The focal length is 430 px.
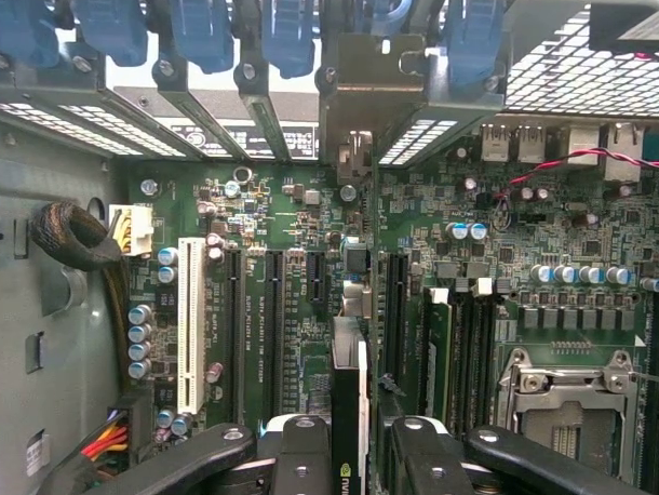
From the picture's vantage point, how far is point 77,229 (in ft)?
0.537

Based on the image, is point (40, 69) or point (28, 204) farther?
point (28, 204)

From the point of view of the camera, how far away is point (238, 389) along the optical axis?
0.712 feet

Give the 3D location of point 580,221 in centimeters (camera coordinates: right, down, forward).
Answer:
(12.8, -1.4, 21.6)

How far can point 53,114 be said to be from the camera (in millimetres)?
127

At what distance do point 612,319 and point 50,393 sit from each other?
26.5cm

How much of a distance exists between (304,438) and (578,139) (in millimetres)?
176

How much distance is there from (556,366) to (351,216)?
13.5cm

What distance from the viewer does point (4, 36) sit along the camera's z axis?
94mm

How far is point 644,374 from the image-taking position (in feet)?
0.726

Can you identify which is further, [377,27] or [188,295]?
[188,295]

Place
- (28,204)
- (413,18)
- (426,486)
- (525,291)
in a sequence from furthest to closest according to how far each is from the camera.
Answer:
(525,291), (28,204), (413,18), (426,486)

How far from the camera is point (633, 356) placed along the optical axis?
0.732 ft

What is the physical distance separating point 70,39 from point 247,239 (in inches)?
4.88

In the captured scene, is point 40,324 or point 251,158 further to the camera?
point 251,158

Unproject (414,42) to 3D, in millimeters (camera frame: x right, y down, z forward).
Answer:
(20, -48, 101)

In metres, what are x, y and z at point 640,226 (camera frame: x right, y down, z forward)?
(0.163, -0.011, 0.221)

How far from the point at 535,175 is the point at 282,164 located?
5.01 inches

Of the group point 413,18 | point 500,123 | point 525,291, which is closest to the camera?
point 413,18

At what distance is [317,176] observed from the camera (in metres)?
0.216

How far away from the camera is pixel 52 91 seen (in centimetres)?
10.7

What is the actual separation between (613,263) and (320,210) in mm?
156

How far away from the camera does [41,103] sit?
0.116 meters
